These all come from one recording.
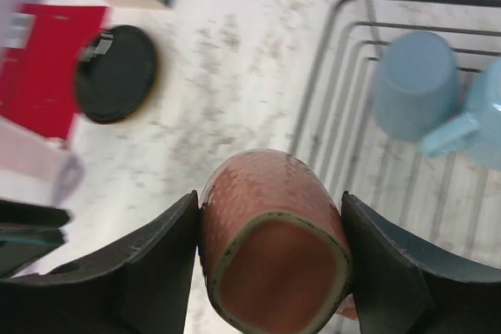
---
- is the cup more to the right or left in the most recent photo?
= right
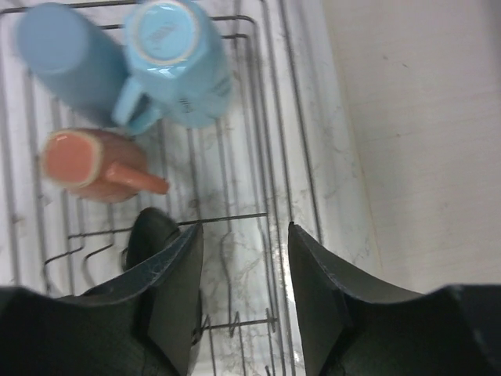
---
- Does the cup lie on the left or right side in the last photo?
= left
